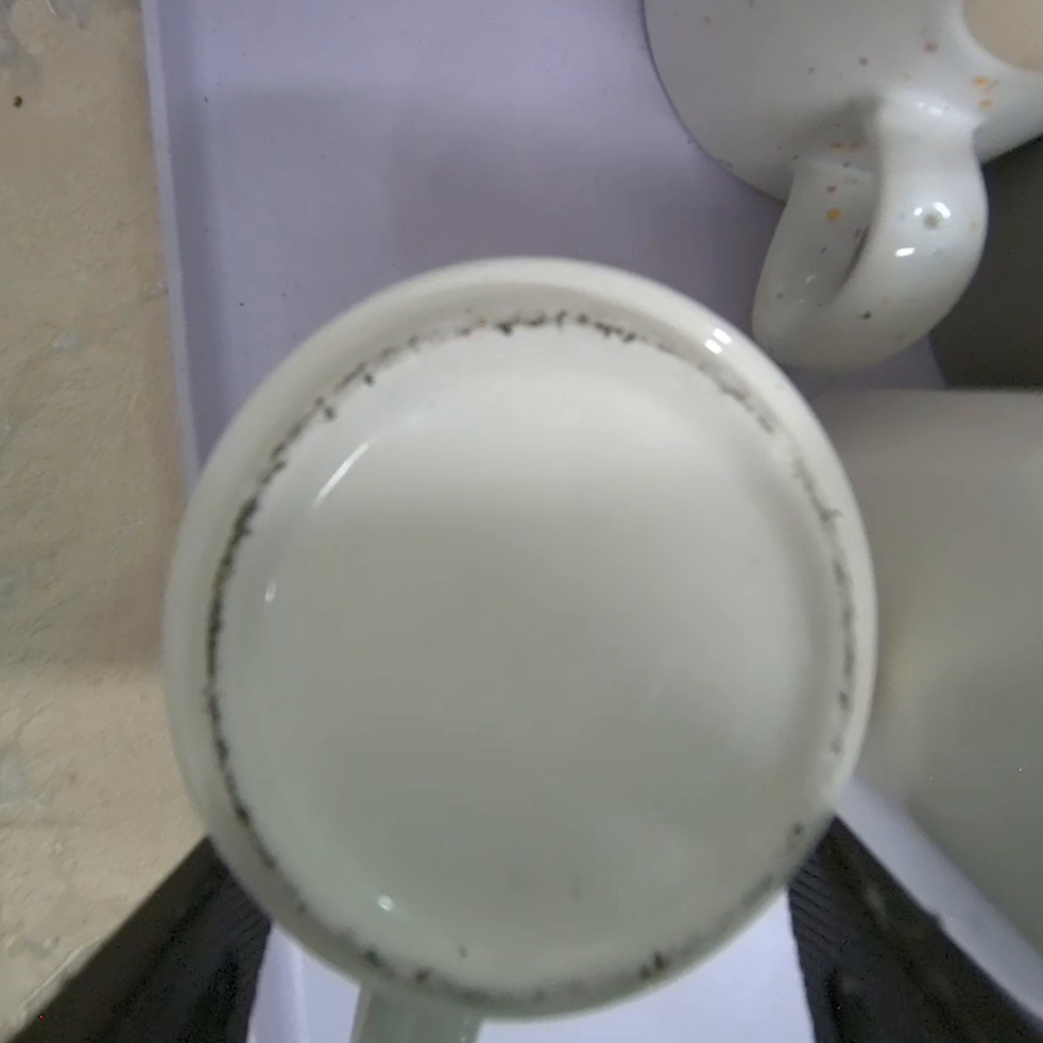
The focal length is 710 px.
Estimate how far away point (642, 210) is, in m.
0.157
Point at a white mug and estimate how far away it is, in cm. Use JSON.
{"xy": [505, 456], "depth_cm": 7.7}
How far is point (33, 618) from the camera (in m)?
0.152
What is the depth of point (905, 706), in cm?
8.2
